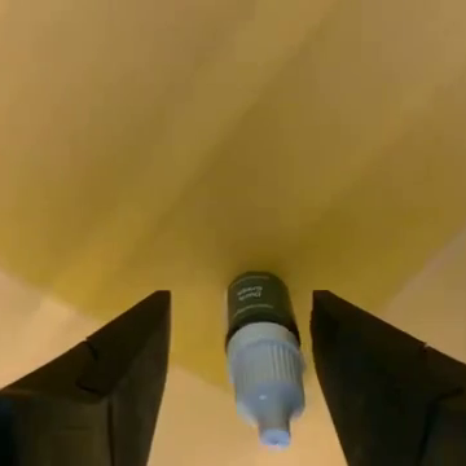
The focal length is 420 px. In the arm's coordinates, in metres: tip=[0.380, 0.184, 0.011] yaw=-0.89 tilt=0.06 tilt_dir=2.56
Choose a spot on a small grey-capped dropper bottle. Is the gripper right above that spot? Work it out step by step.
Small grey-capped dropper bottle: pixel (266, 363)
Going straight down, the gripper lands at: (238, 310)
Error right in the image ~ 0.005 m
Error up in the image ~ 0.002 m
Image right, in the arm's axes = (cos(yaw), sin(yaw)) = (cos(-0.89), sin(-0.89)) = (0.629, -0.777)
Image up, in the arm's axes = (-sin(yaw), cos(yaw)) = (0.777, 0.629)
Move = error right * image right + error up * image up = 0.005 * (0.629, -0.777) + 0.002 * (0.777, 0.629) = (0.005, -0.003) m
Goal = tip + move = (0.380, 0.184) + (0.005, -0.003) = (0.385, 0.181) m
Distance to move = sqrt(0.005**2 + (-0.003)**2) = 0.006 m
Lined up (within 0.02 m)? 0.006 < 0.02, so yes
